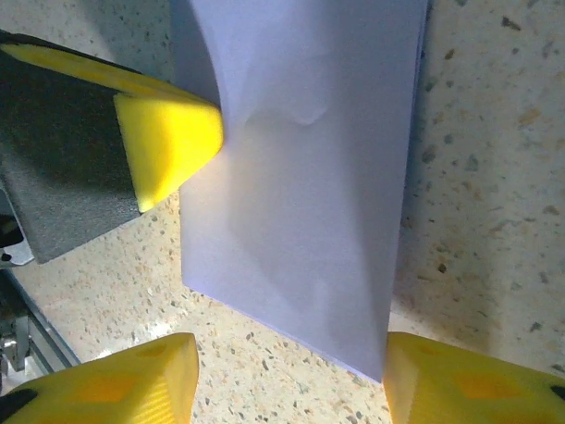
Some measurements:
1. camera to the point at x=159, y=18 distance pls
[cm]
It's 14.6 centimetres away.
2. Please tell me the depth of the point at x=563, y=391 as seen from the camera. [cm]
The camera is 6.1 centimetres from the point at x=563, y=391.
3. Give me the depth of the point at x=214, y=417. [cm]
15.6 centimetres.
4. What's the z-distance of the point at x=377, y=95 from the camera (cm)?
It's 9.2 centimetres away.
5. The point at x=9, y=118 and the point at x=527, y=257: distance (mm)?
I'd say 123 millimetres.
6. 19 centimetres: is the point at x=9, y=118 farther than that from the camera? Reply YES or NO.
NO
